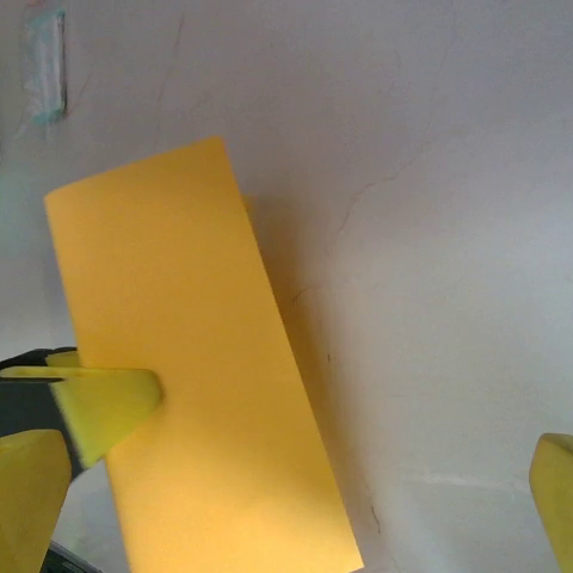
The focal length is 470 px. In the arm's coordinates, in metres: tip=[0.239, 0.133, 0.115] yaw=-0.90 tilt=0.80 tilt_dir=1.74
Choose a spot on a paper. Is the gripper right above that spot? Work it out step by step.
Paper: at (201, 370)
Spot straight below the gripper: (493, 354)
Error right in the picture ≈ -0.095 m
Error up in the picture ≈ -0.012 m
Picture right, in the arm's axes = (cos(yaw), sin(yaw)) = (cos(-0.90), sin(-0.90)) = (0.622, -0.783)
Picture up, in the arm's axes = (-sin(yaw), cos(yaw)) = (0.783, 0.622)
Move = error right × picture right + error up × picture up = -0.095 × (0.622, -0.783) + (-0.012) × (0.783, 0.622) = (-0.068, 0.067) m
Target = tip + move = (0.239, 0.133) + (-0.068, 0.067) = (0.171, 0.200) m
Distance to move = √((-0.068)² + 0.067²) = 0.095 m
Lined up (within 0.02 m)? 0.095 ≥ 0.02, so no
